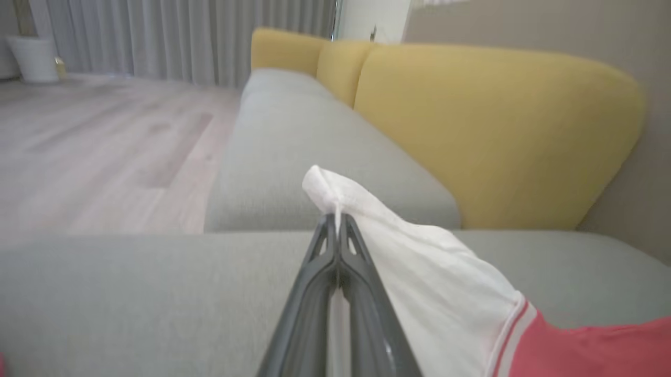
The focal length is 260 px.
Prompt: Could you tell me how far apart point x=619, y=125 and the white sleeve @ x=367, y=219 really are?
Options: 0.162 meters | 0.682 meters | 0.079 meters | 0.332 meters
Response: 0.682 meters

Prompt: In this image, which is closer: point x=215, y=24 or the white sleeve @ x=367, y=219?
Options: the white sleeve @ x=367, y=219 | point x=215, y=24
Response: the white sleeve @ x=367, y=219

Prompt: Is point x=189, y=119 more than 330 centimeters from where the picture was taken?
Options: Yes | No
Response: No

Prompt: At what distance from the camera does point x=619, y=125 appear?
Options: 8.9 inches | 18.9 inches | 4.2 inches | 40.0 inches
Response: 18.9 inches

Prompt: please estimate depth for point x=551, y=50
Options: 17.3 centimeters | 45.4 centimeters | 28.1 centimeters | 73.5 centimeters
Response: 73.5 centimeters

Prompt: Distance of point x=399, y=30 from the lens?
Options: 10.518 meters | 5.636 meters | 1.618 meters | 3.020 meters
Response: 1.618 meters

